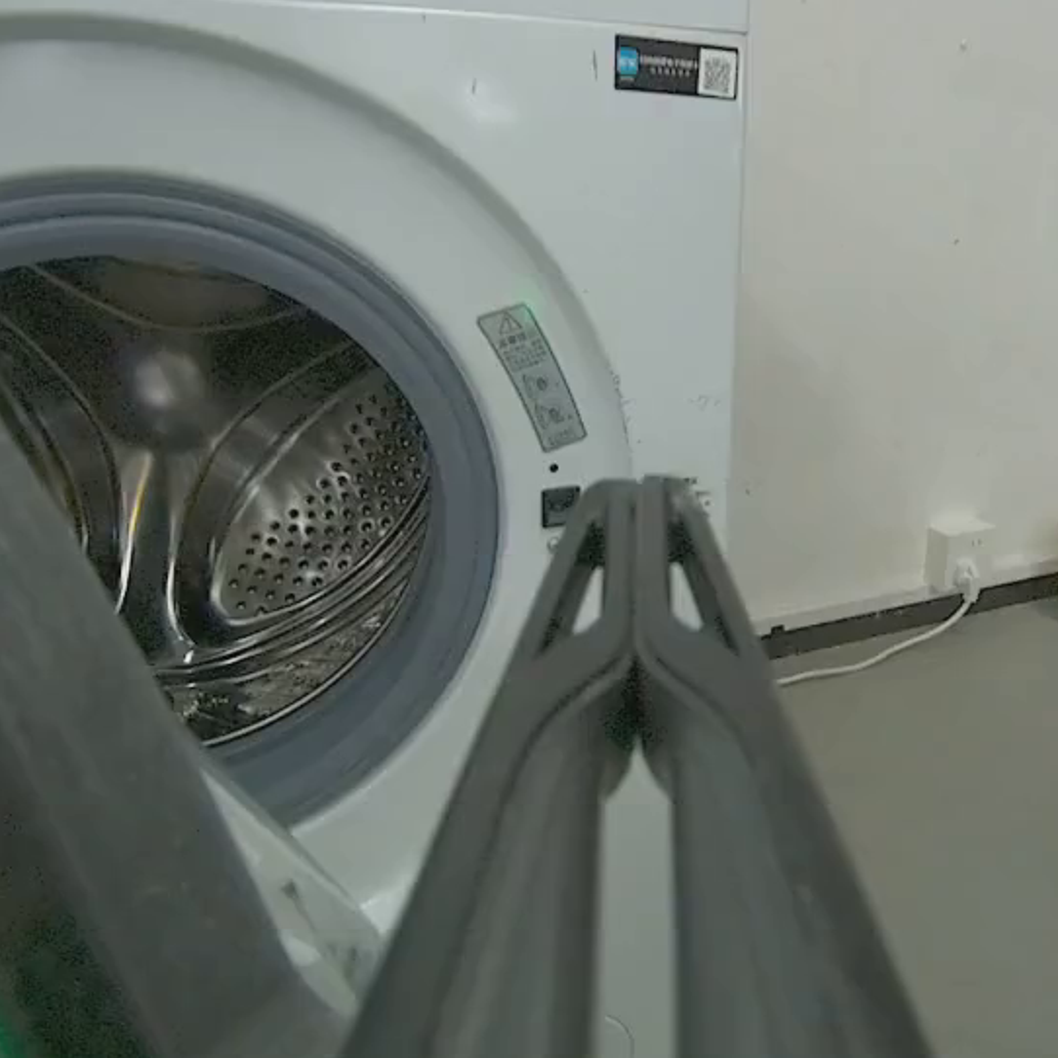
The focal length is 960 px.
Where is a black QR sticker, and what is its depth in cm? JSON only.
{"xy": [676, 67], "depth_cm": 44.9}
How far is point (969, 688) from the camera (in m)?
1.23
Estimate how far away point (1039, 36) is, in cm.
113.4
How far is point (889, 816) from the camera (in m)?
1.00
